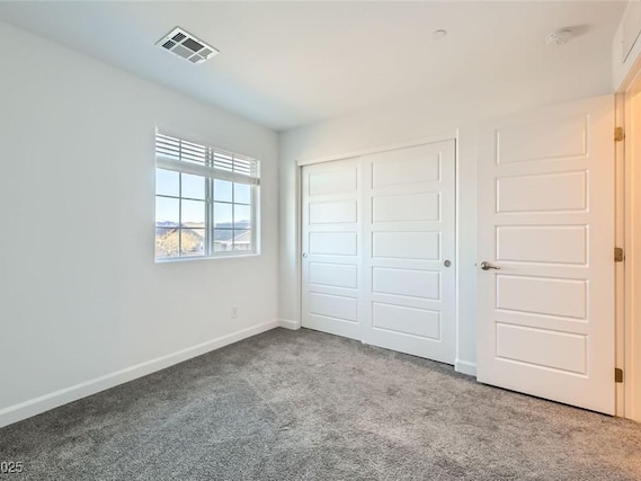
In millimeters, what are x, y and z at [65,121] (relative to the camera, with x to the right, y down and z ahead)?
(-1868, -876, 2286)

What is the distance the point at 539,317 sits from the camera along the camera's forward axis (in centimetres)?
234

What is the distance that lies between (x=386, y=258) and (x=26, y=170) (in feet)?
9.97

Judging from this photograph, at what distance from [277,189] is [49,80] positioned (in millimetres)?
2410

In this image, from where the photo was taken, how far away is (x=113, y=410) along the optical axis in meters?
2.18

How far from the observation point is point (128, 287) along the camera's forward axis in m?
2.65

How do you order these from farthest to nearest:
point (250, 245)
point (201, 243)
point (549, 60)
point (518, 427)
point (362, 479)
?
1. point (250, 245)
2. point (201, 243)
3. point (549, 60)
4. point (518, 427)
5. point (362, 479)

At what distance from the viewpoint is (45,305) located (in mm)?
2192

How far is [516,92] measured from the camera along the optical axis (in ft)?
8.42

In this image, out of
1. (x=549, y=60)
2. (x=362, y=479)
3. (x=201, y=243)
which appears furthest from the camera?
(x=201, y=243)

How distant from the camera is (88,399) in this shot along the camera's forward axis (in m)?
2.34

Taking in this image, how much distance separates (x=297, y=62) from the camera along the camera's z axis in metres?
2.48

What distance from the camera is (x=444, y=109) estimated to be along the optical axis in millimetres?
2908

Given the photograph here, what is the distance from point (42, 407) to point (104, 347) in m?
0.49

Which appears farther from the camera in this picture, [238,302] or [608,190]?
[238,302]

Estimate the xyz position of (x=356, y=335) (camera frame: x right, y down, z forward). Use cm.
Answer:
(42, 109, 360)

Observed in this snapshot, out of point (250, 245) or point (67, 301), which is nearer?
point (67, 301)

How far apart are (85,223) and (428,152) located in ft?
9.91

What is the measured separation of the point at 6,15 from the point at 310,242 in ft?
10.2

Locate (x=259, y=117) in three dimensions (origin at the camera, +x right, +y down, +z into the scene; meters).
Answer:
(-0.71, -1.42, 3.62)

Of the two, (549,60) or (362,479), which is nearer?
(362,479)

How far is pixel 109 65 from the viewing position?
2.51 meters

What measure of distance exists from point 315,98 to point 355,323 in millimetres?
2478
